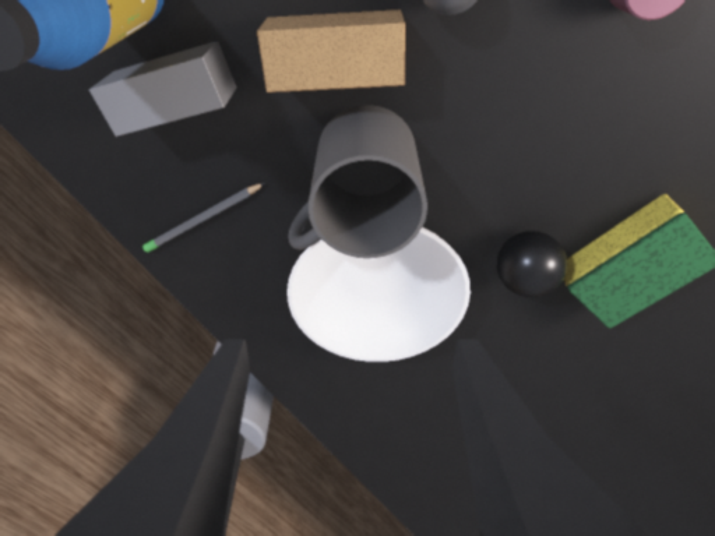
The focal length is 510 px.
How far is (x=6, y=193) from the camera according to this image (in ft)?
2.208

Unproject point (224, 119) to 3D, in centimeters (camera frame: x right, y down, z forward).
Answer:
(-10.2, -11.4, 38.9)

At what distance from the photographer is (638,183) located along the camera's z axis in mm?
418

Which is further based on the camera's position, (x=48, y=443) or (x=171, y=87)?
(x=48, y=443)

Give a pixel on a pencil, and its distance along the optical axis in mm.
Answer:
[201, 217], 433 mm

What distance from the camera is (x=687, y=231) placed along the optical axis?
404 millimetres

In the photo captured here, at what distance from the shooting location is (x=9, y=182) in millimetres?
684

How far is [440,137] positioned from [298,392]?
333 millimetres

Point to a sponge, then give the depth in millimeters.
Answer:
(638, 263), 423 millimeters

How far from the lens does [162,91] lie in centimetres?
33.4

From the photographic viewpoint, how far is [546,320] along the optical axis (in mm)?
510

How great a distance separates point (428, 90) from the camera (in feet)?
1.228

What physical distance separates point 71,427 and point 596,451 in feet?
2.150

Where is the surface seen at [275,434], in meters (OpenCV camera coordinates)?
(-0.162, 0.330, 1.004)

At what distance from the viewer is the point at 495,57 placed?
36.0 cm

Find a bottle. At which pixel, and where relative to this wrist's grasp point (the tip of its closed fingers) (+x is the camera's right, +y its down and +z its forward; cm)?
(67, 30), offset (-13.5, -13.2, 12.1)

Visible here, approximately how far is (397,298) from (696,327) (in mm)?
307

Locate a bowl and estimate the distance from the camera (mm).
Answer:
[380,299], 490 mm

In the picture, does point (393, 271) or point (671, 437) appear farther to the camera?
point (671, 437)

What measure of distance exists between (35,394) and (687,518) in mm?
899

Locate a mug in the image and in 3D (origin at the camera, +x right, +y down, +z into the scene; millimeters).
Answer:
(363,190), at (5, -64, 420)

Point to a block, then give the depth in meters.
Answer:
(165,90), 0.333 meters

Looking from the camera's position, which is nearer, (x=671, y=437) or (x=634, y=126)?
(x=634, y=126)
